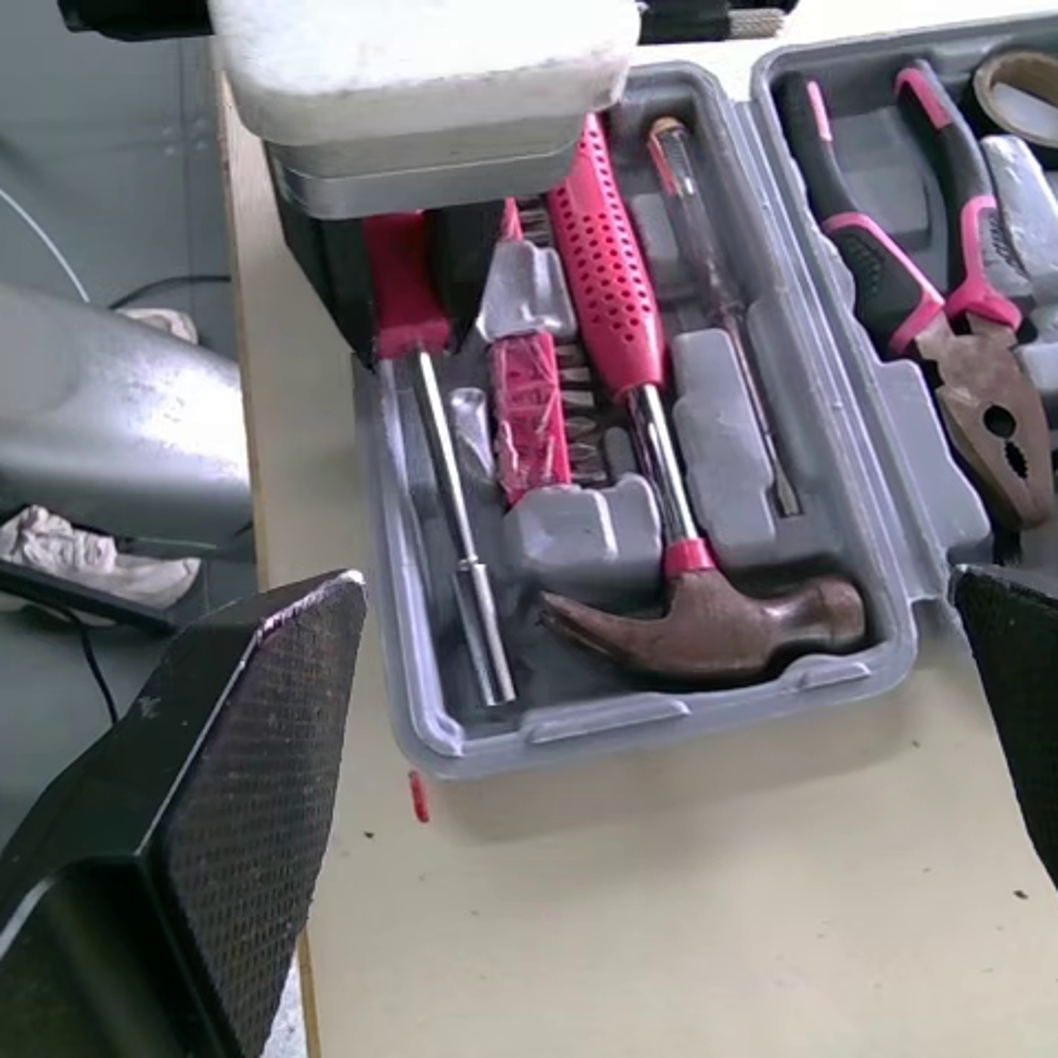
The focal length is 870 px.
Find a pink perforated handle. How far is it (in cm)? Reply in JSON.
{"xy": [616, 303], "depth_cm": 23.1}
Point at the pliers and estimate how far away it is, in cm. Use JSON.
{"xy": [959, 336], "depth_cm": 23.6}
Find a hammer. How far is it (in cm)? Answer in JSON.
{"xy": [719, 633], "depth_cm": 19.7}
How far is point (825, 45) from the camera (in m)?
0.266
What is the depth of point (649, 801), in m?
0.195
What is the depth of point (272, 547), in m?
0.222
